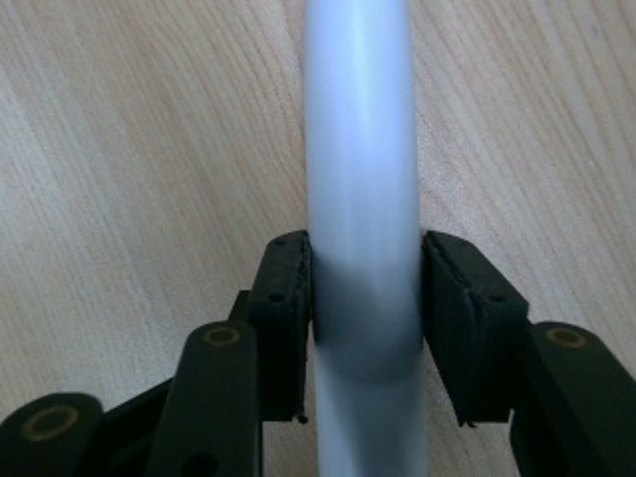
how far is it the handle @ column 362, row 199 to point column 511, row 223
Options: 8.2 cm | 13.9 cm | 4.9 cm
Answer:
4.9 cm
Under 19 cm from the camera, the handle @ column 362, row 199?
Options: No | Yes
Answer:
Yes
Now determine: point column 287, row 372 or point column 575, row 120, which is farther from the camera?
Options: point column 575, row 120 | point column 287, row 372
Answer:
point column 575, row 120
